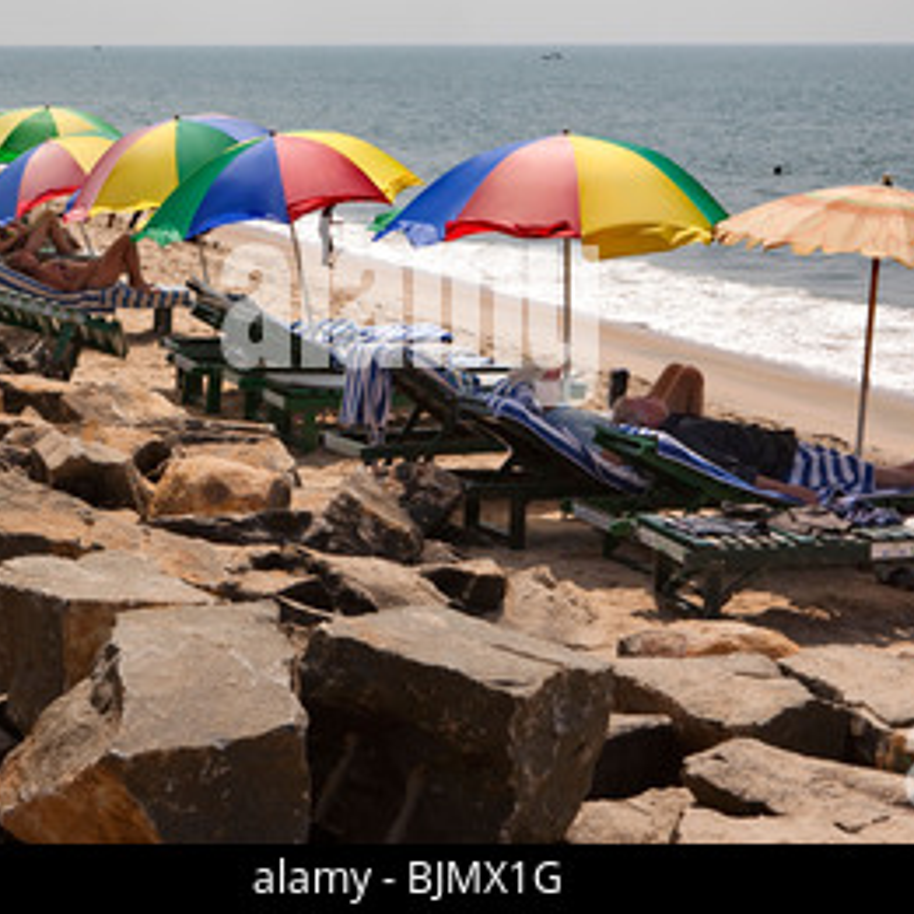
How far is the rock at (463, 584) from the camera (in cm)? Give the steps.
Edge pixels: (419, 574), (507, 574)
Actual span ≈ 36.8 cm
Span in the image = 507 − 419 = 88 px
Focal length ≈ 1610 px
Distance = focal length × actual span / span in the image = 1610 × 36.8 / 88 = 673.3 cm
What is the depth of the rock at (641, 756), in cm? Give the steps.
Edge pixels: (598, 758), (683, 758)
Actual span ≈ 26.8 cm
Span in the image = 683 − 598 = 85 px
Distance = focal length × actual span / span in the image = 1610 × 26.8 / 85 = 507.6 cm
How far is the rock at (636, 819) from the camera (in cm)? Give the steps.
Edge pixels: (575, 818), (684, 817)
Actual span ≈ 31.0 cm
Span in the image = √((684 − 575)² + (818 − 817)²) = 109 px
Distance = focal length × actual span / span in the image = 1610 × 31.0 / 109 = 457.9 cm
